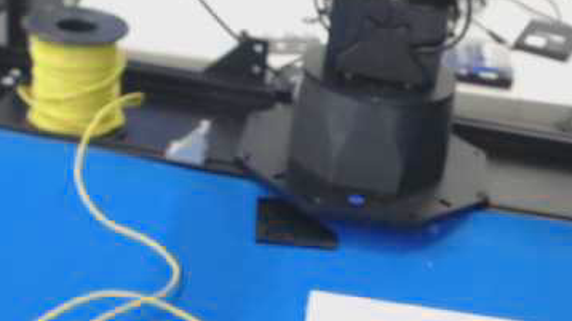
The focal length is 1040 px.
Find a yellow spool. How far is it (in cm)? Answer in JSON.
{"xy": [69, 66], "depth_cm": 77.8}
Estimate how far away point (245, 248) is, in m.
0.704
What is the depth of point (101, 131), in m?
0.815
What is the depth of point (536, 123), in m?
1.176
